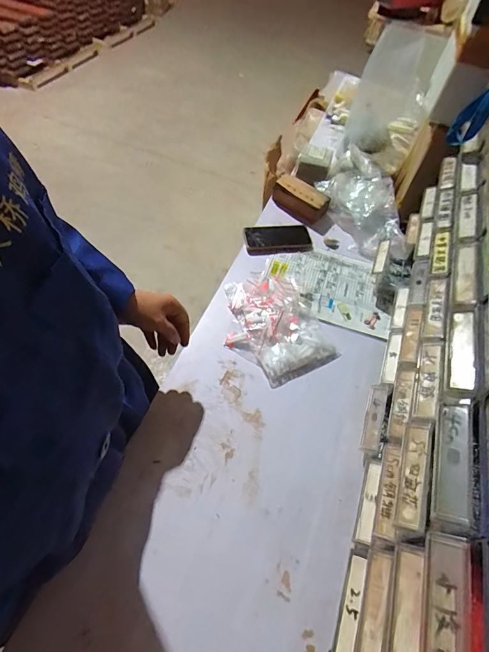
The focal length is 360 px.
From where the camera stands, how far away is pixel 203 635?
457 millimetres

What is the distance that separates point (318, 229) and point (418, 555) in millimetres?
727

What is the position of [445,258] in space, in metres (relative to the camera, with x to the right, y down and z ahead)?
(0.315, -0.107, 0.560)

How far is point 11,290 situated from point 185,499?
433mm

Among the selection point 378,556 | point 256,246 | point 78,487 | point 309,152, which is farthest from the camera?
point 309,152

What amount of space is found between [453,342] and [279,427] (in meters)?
0.318

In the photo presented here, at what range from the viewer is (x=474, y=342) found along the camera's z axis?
385mm

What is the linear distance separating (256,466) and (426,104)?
4.186ft

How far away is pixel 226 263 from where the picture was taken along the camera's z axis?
67.28 inches

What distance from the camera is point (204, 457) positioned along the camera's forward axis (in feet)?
1.891

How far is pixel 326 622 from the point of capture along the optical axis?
18.21 inches

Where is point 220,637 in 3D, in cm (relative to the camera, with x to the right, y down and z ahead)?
(-3.1, 39.9, 45.6)

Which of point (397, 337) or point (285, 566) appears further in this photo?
point (397, 337)

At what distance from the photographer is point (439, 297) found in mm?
532

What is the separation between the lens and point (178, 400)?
0.624 metres

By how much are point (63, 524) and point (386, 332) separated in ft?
2.114

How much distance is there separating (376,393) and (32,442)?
20.56 inches

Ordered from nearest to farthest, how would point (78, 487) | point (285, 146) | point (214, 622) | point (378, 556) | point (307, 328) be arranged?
point (78, 487)
point (378, 556)
point (214, 622)
point (307, 328)
point (285, 146)

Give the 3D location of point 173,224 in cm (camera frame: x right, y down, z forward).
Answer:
(-39.6, -57.1, 200.1)

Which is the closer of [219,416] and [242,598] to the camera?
[242,598]

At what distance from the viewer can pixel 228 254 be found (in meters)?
1.756

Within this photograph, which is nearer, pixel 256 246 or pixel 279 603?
pixel 279 603

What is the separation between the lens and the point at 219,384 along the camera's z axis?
0.650 m
